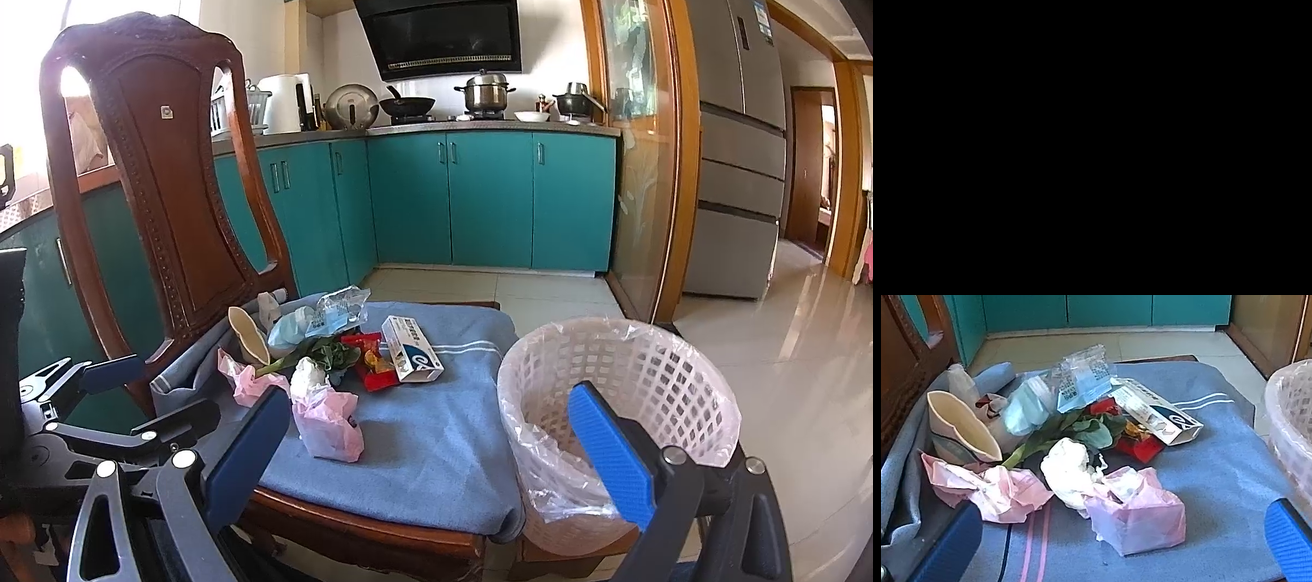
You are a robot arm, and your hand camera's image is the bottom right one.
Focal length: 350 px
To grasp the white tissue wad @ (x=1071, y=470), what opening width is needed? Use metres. 0.044 metres.
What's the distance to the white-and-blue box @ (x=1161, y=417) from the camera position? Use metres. 0.393 metres.
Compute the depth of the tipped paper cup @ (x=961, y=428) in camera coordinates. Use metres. 0.308 metres.
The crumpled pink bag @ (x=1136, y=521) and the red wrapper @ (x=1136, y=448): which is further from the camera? The red wrapper.
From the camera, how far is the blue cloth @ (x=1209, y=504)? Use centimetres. 31.6 centimetres.
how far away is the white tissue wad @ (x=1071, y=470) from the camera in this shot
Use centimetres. 30.7 centimetres.
